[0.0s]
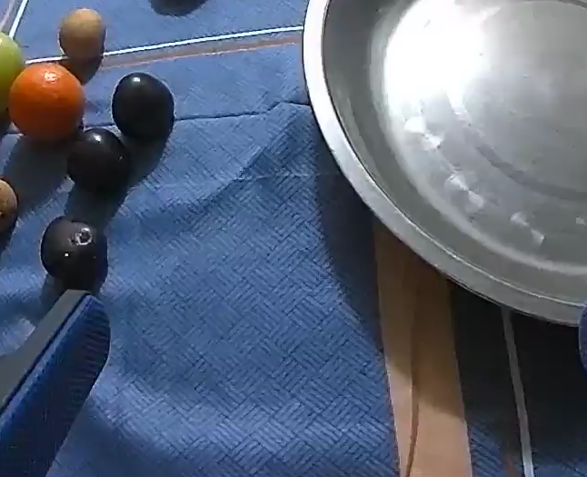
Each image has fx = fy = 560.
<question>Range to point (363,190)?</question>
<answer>7.3 inches</answer>
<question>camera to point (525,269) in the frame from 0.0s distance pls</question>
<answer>7.7 inches</answer>
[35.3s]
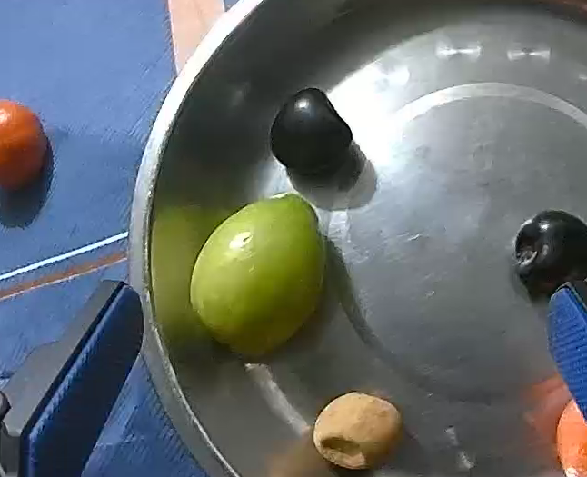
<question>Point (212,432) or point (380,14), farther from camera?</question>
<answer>point (380,14)</answer>
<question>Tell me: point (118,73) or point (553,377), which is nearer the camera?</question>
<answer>point (553,377)</answer>
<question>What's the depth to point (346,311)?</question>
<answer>7.5 inches</answer>
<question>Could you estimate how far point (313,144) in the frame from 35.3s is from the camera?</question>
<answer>7.4 inches</answer>
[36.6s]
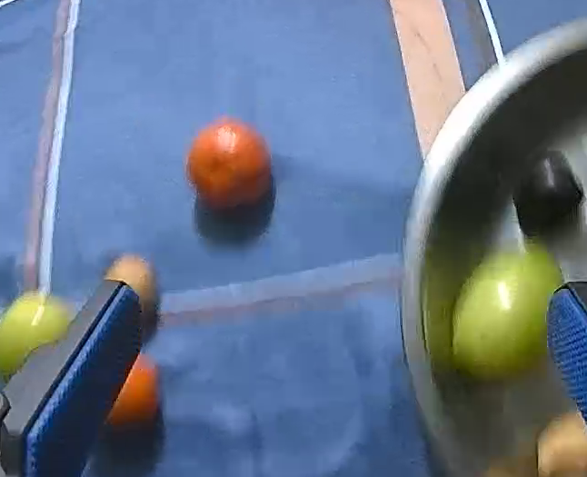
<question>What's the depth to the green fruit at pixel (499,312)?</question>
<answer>7.0 inches</answer>
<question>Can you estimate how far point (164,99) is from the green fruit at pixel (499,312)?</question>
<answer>7.7 inches</answer>
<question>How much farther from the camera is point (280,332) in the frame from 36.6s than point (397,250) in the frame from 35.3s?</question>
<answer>1.6 inches</answer>
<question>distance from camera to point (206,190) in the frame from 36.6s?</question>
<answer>9.3 inches</answer>
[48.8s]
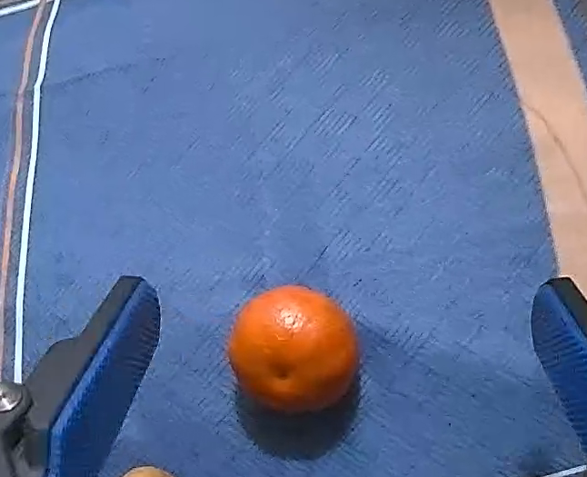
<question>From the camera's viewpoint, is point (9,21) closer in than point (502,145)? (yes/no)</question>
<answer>no</answer>
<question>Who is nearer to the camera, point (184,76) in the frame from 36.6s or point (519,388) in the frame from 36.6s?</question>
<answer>point (519,388) in the frame from 36.6s</answer>
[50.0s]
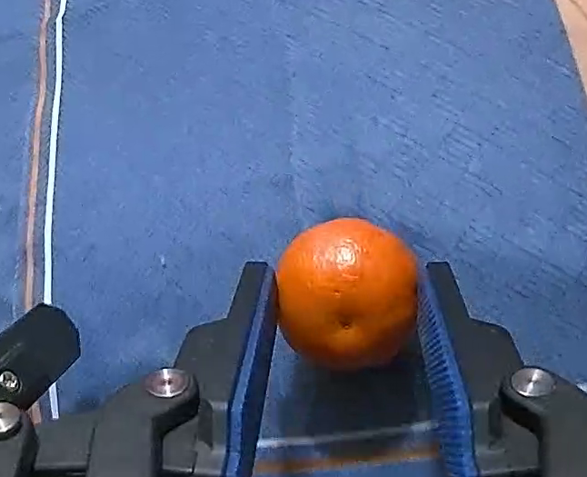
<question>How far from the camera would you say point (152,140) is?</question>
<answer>7.5 inches</answer>
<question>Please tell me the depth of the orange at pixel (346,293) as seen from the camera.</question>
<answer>4.8 inches</answer>
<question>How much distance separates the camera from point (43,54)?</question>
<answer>8.6 inches</answer>
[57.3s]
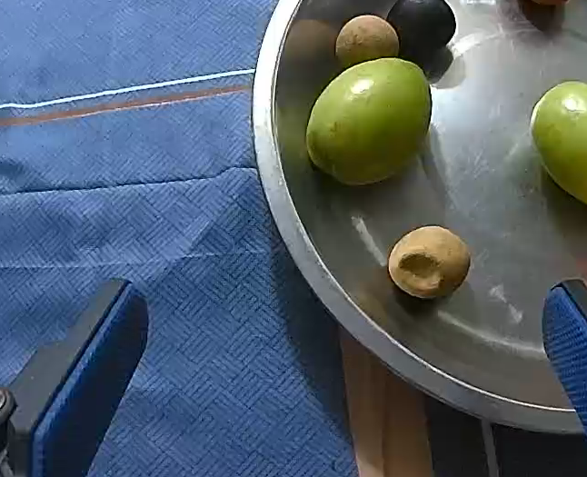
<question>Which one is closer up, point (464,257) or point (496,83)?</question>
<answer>point (464,257)</answer>
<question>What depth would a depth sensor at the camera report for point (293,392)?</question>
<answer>7.5 inches</answer>
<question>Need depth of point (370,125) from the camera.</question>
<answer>7.1 inches</answer>
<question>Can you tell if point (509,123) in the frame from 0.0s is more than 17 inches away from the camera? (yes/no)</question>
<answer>no</answer>
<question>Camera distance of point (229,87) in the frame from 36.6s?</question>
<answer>10.7 inches</answer>
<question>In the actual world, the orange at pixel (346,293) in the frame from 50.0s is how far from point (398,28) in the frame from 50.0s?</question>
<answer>3.8 inches</answer>
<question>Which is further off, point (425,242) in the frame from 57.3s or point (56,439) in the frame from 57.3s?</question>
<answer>point (425,242) in the frame from 57.3s</answer>
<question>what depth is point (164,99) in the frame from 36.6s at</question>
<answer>11.0 inches</answer>
